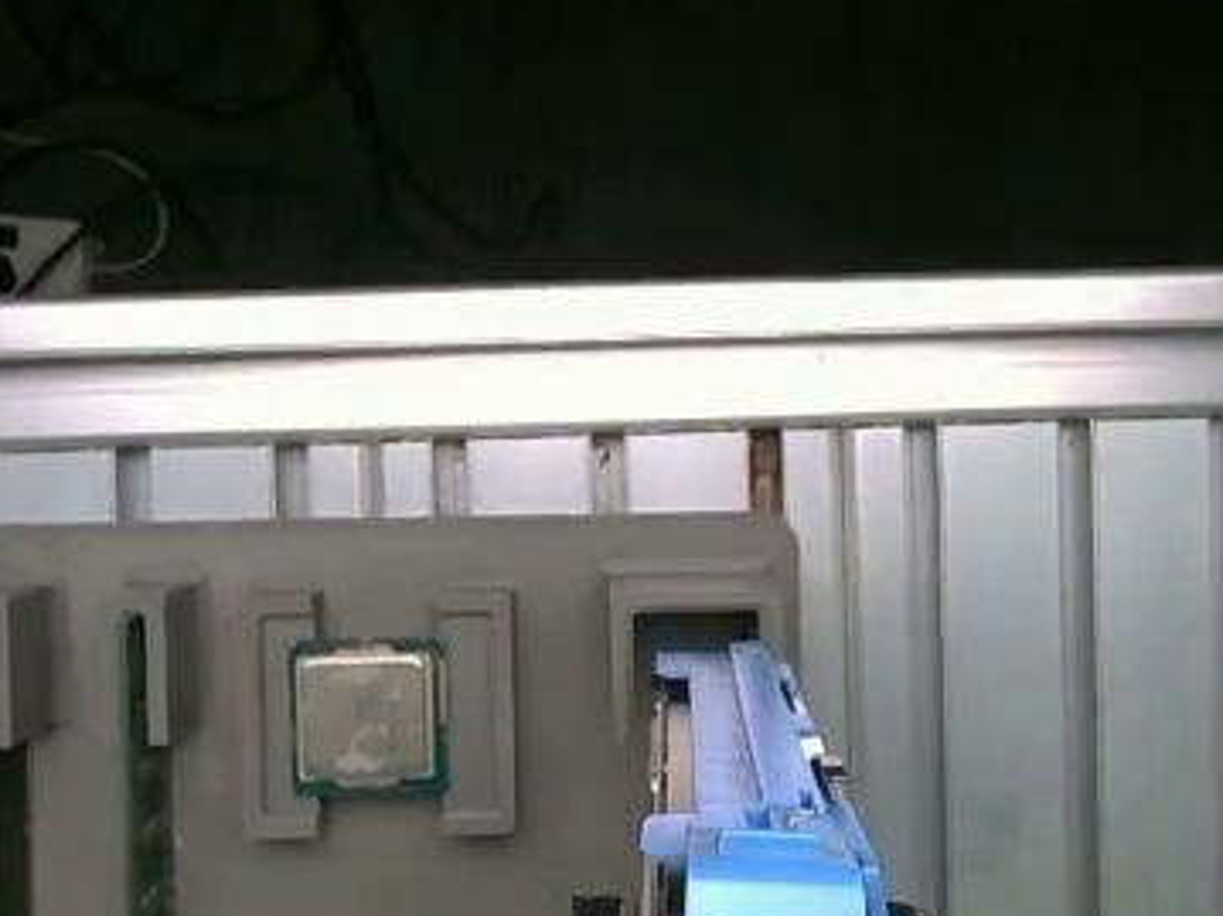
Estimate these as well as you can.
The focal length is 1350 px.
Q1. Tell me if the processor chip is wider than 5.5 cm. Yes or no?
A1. no

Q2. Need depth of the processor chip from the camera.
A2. 32.2 cm

